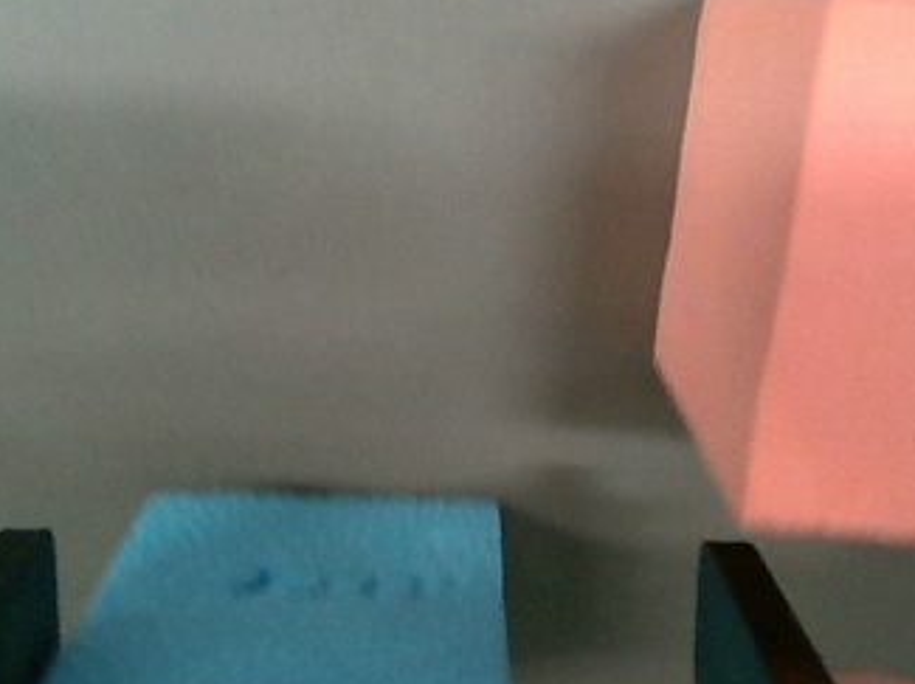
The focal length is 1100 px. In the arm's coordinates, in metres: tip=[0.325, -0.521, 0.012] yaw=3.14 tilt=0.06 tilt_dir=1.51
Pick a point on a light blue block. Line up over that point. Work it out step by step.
Light blue block: at (277, 648)
Spot straight below the gripper: (379, 596)
Gap right in the picture: about -0.011 m
Gap up in the picture: about 0.005 m (measured in the arm's xy plane; from this camera angle, the point appears below the landing spot)
Picture right, in the arm's axes = (cos(yaw), sin(yaw)) = (cos(3.14), sin(3.14)) = (-1.000, 0.002)
Picture up, in the arm's axes = (-sin(yaw), cos(yaw)) = (-0.002, -1.000)
Move = gap right * picture right + gap up * picture up = -0.011 * (-1.000, 0.002) + 0.005 * (-0.002, -1.000) = (0.011, -0.005) m
Goal = tip + move = (0.325, -0.521) + (0.011, -0.005) = (0.336, -0.526) m
Length of the move = sqrt(0.011^2 + (-0.005)^2) = 0.012 m
Lined up already (within 0.02 m)? 0.012 < 0.02, so yes
